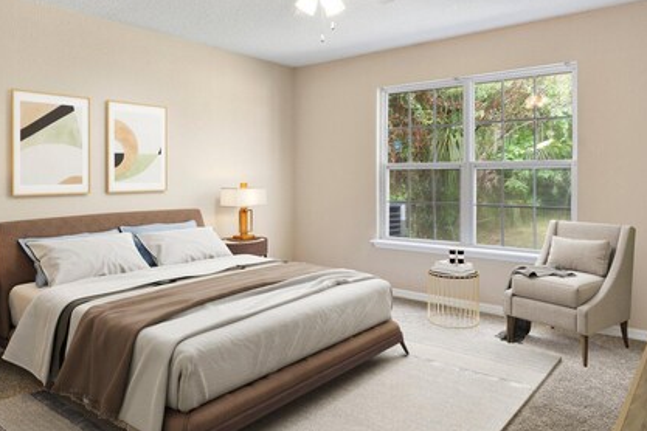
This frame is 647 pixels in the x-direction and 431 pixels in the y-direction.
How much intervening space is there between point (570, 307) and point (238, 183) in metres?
3.53

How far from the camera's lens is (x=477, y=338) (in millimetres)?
4089

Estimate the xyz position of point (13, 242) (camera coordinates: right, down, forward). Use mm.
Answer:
(-2342, 199, 3556)

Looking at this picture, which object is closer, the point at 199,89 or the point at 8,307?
the point at 8,307

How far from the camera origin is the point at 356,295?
3276 mm

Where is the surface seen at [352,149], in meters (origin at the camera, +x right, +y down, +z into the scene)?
(0.34, -0.79, 5.67)

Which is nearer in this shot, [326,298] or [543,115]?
[326,298]

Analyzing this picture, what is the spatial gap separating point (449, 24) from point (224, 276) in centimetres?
305

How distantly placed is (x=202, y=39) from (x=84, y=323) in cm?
322

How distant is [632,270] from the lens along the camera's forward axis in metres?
3.82

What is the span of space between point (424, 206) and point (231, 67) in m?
2.68

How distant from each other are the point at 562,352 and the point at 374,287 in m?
1.55

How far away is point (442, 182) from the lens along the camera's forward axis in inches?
204

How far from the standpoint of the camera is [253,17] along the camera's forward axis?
4097 millimetres

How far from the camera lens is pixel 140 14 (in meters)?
4.02

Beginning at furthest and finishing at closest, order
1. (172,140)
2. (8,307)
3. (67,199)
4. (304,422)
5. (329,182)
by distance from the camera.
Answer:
(329,182) → (172,140) → (67,199) → (8,307) → (304,422)

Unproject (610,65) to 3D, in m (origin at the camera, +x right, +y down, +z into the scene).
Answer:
(2.40, -1.26, 4.03)

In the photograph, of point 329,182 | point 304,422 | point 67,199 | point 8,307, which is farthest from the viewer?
point 329,182

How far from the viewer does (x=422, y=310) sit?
16.2ft

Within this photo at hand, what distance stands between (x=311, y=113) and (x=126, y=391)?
14.1ft

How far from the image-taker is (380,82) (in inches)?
212

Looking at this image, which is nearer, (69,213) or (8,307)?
(8,307)

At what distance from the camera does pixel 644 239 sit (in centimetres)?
401
